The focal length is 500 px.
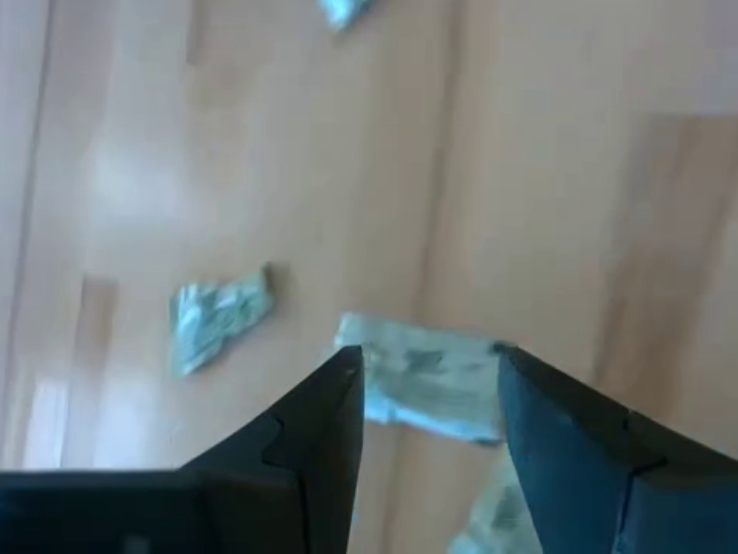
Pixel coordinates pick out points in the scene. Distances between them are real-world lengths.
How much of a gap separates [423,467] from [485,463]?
0.020 m

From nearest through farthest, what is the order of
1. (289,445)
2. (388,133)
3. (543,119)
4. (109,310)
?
(289,445) < (543,119) < (388,133) < (109,310)

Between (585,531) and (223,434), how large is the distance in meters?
0.155

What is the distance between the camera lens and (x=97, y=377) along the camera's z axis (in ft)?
0.738

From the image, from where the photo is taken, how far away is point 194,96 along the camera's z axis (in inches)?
8.17

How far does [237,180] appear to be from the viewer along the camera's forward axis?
19.6 cm

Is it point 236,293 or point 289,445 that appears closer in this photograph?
point 289,445

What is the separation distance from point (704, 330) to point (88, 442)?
24.4cm

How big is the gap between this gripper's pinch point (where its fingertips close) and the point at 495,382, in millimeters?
51

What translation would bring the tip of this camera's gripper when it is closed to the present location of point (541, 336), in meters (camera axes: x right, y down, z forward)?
(0.038, -0.002, 0.038)

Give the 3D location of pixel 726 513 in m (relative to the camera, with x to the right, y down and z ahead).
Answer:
(0.032, 0.021, 0.043)

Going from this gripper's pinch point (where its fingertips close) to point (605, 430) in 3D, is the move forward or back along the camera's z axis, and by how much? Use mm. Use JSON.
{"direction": "back", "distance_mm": 42}

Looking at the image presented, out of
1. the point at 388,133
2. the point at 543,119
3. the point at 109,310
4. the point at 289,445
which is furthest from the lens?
the point at 109,310

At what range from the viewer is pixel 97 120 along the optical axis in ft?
0.759

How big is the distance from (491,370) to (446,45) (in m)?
0.106

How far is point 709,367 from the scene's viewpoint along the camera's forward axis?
12.9 centimetres

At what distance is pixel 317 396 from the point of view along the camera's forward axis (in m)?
0.080

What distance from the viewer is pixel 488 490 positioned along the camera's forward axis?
151 millimetres

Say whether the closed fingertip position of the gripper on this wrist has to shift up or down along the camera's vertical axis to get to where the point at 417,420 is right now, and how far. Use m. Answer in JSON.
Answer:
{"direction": "down", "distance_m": 0.026}

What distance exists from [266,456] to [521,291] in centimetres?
10.8

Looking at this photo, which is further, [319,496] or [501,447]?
[501,447]

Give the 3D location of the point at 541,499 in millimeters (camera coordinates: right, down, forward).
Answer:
(29, 38, 82)

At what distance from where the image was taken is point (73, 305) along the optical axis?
233 mm

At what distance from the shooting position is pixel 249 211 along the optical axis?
0.193 m

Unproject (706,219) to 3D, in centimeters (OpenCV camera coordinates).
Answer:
(9.1, -1.6, 13.0)

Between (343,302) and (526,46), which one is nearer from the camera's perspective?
(526,46)

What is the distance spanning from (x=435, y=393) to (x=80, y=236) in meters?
0.180
